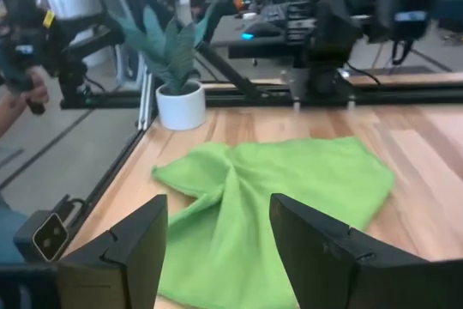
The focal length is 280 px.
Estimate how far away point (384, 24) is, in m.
0.374
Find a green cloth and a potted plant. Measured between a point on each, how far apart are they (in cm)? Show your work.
Green cloth: at (222, 269), depth: about 29.3 cm
Potted plant: at (165, 45), depth: about 49.4 cm
Difference across the image: about 32.4 cm
Depth difference = 49.4 - 29.3 = 20.1 cm
Straight-line distance = sqrt(difference across the image^2 + depth difference^2) = sqrt(32.4^2 + 20.1^2) = 38.1 cm
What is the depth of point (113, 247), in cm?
6.4
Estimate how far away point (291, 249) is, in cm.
8.9
